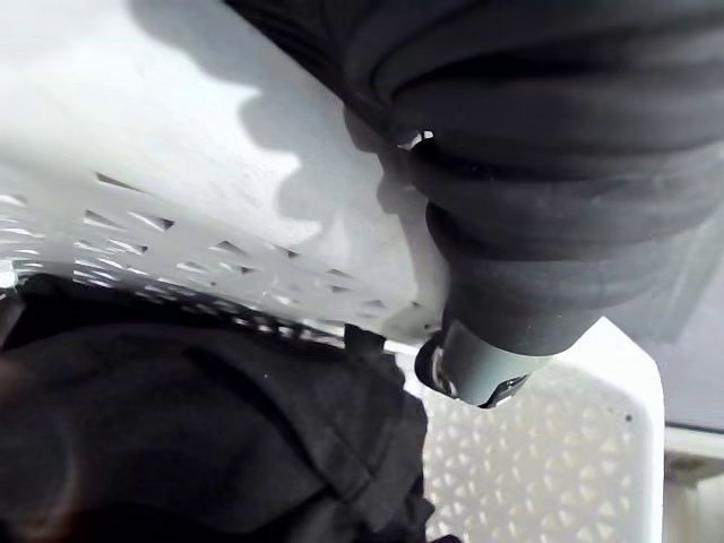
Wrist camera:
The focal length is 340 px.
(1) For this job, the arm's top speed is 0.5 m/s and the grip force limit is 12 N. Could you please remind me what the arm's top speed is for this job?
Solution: 0.5 m/s
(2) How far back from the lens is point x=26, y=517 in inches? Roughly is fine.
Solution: 4 in
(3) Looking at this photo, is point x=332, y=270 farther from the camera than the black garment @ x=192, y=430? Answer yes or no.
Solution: No
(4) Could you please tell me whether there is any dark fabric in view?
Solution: Yes, there is dark fabric in view.
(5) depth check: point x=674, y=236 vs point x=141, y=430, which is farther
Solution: Point x=141, y=430
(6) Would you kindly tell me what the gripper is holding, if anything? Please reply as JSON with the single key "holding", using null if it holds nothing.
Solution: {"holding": null}
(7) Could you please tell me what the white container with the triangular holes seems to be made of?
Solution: It seems to be made of rigid plastic.
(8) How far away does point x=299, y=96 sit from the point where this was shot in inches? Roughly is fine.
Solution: 3 in
